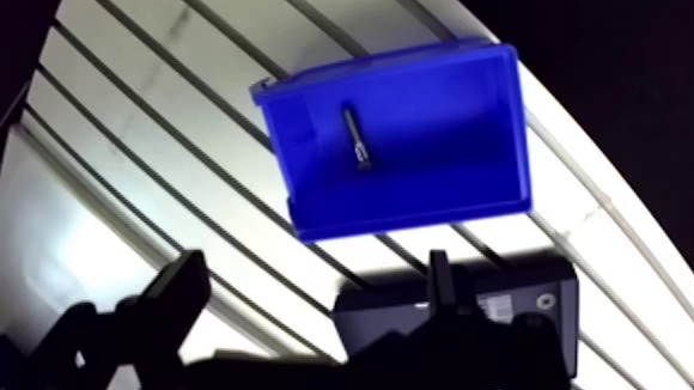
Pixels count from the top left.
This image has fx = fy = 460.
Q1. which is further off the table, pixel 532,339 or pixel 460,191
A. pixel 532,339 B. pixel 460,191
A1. A.

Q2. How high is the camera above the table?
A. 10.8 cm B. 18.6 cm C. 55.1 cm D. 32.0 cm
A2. D.

